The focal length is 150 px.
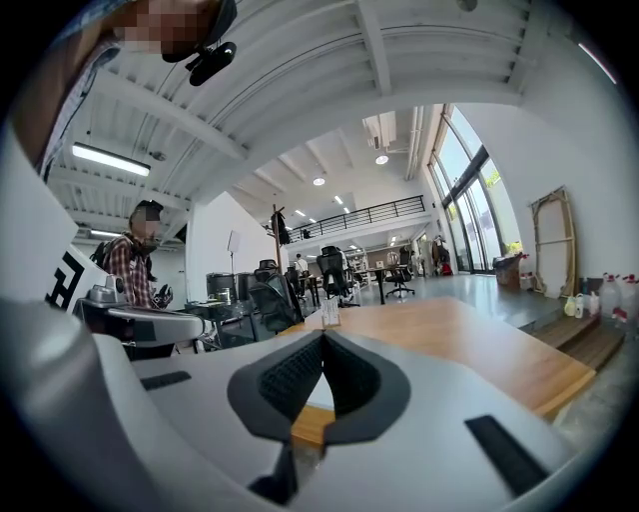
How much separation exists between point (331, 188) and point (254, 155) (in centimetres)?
478.6

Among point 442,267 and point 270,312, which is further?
point 442,267

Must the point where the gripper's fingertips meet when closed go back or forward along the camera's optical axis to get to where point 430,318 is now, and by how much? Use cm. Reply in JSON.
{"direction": "forward", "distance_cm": 48.2}

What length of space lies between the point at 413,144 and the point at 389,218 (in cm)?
277.5

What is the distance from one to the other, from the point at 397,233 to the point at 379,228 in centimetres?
73.9

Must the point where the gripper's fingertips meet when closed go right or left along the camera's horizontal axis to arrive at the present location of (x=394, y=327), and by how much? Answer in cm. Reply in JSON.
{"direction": "right", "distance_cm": 32.6}

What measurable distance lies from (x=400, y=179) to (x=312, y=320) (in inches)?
254.51

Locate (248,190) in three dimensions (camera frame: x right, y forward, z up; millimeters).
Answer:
(-2796, 5000, 2509)

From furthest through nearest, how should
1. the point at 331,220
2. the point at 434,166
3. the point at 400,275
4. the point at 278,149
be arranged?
the point at 331,220
the point at 434,166
the point at 400,275
the point at 278,149

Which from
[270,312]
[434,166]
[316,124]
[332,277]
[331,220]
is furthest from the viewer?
[331,220]

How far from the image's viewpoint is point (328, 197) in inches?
243.71

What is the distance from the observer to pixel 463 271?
3661 mm

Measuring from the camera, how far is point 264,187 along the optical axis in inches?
210.65

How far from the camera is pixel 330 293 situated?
2.656 metres

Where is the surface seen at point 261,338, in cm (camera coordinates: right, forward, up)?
(-78.2, 168.7, -101.1)

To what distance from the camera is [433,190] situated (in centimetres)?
431.0

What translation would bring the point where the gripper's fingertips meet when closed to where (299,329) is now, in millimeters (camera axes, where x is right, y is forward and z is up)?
(-128, 681, -345)

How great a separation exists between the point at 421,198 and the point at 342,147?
3.556 m

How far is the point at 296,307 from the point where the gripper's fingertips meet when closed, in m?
1.030

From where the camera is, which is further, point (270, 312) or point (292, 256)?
point (292, 256)

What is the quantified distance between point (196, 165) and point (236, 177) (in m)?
0.739

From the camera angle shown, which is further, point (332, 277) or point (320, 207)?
point (320, 207)

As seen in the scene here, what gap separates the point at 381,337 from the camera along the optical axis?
53.6 cm

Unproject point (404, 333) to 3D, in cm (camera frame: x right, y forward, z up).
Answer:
(32.1, 51.7, -29.8)

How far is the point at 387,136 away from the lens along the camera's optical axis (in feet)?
12.853

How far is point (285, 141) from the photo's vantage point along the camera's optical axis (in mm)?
1538

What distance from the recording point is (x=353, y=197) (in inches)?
232.98
